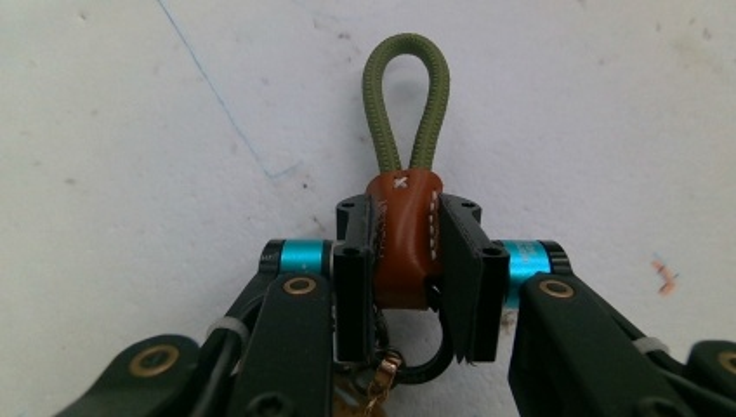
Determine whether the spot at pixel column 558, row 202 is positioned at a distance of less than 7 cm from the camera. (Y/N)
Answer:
N
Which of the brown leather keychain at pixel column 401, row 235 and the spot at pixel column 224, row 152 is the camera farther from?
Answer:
the spot at pixel column 224, row 152
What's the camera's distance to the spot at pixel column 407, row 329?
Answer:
roughly 0.104 m
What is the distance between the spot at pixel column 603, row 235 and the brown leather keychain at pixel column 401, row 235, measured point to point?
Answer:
roughly 0.079 m
